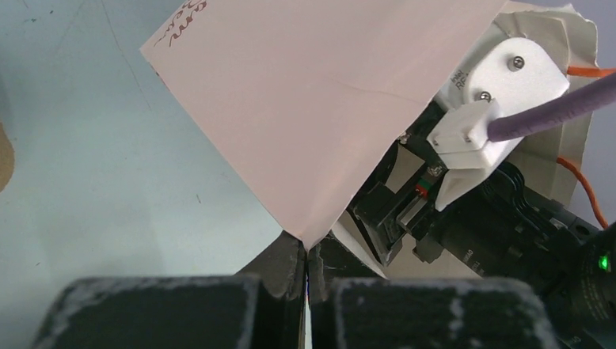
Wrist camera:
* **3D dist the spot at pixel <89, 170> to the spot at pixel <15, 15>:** 17 cm
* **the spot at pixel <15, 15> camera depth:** 34 cm
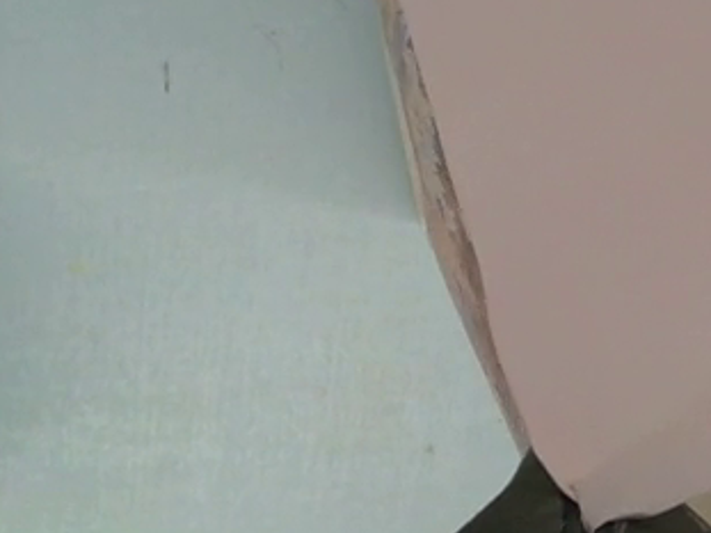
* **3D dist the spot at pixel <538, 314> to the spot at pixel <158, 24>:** 27 cm
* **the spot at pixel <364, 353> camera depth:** 43 cm
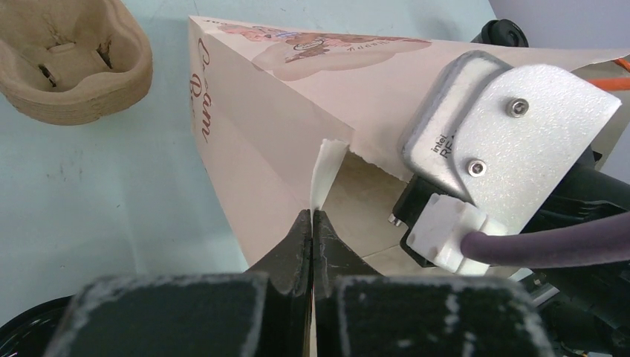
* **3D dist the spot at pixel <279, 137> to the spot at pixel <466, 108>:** 8 cm
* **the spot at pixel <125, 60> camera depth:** 27 cm
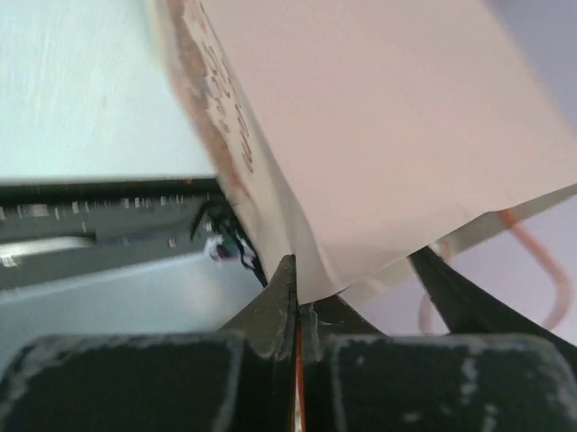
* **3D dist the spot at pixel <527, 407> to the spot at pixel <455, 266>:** 75 cm
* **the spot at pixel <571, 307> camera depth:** 60 cm
